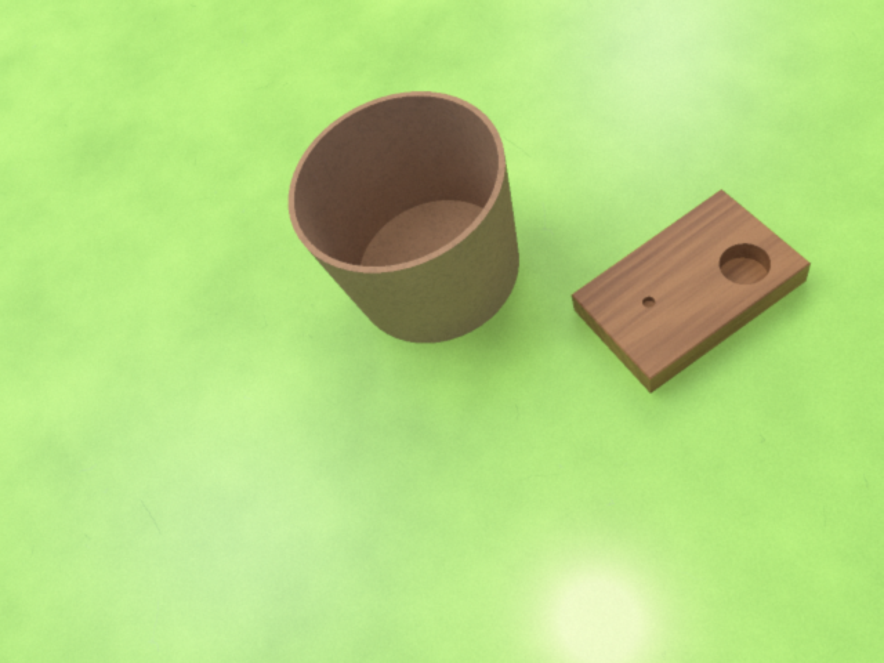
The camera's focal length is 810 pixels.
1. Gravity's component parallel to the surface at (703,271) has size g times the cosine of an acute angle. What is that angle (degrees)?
90 degrees
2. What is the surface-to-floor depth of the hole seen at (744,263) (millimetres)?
9 mm
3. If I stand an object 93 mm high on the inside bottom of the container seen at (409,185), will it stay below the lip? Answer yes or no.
no
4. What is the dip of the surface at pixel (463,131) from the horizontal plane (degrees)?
86 degrees
